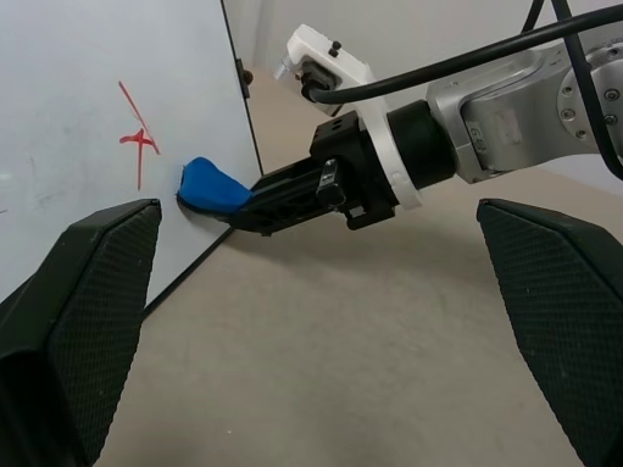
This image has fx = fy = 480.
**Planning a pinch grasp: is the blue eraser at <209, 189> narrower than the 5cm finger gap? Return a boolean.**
true

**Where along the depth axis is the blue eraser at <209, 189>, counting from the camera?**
Close to 11in.

